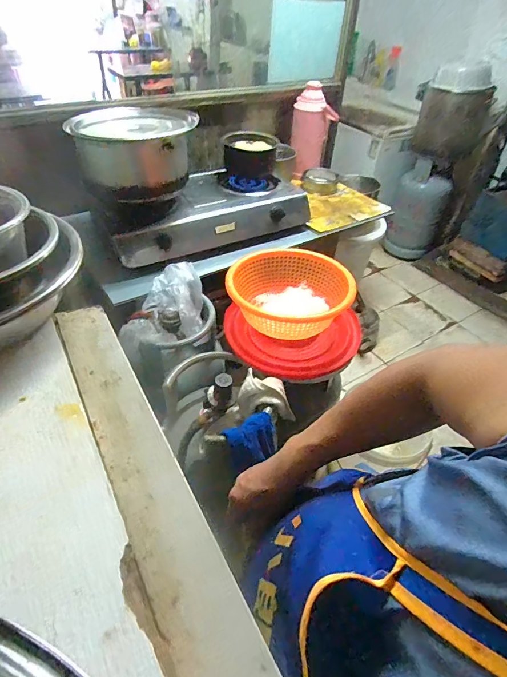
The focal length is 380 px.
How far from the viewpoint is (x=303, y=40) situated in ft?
5.008

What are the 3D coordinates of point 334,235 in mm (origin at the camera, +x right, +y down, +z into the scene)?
(308, -390, 1437)

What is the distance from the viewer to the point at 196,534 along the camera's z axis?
213 millimetres

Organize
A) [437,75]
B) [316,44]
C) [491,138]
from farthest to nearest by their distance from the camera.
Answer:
[491,138] > [437,75] > [316,44]

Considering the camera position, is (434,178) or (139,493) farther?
(434,178)

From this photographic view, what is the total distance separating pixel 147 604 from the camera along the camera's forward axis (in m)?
0.186

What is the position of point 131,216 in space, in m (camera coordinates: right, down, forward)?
(-0.367, -0.365, 1.145)

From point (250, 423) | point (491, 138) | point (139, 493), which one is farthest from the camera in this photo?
point (491, 138)

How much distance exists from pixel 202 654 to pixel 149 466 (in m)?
0.102

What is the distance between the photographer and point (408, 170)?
2054 millimetres

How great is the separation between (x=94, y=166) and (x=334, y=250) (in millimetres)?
875

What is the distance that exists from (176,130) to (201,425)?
805mm

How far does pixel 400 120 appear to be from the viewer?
2.271 meters

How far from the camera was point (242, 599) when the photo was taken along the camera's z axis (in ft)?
0.622

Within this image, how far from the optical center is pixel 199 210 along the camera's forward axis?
1.275 m

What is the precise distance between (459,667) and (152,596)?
0.496ft

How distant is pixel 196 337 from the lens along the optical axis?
1.079 m

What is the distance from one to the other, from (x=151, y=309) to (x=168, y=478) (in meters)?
0.866

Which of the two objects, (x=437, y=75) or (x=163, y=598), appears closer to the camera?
(x=163, y=598)

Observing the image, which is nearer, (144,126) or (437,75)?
(144,126)

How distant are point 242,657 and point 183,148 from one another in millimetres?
1144

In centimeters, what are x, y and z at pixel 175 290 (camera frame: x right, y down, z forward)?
(-21.5, -13.2, 105.0)

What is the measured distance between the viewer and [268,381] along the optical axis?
2.877ft
